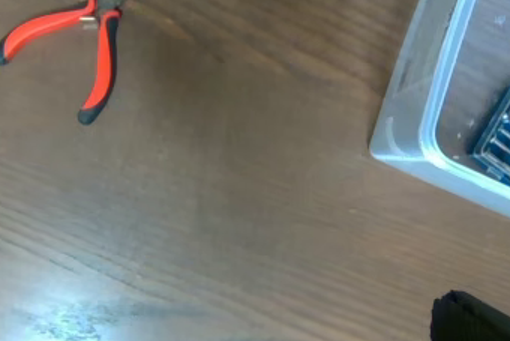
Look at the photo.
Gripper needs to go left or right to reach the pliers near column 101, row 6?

Left, as far as I can tell.

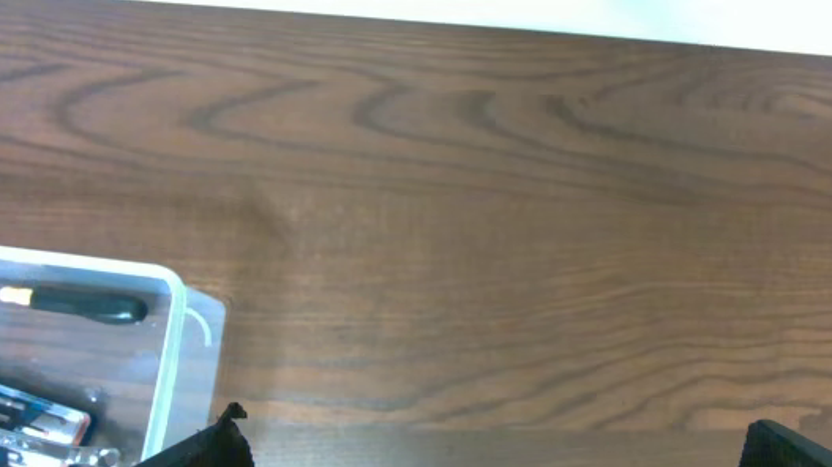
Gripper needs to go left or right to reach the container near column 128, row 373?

Left, as far as I can tell.

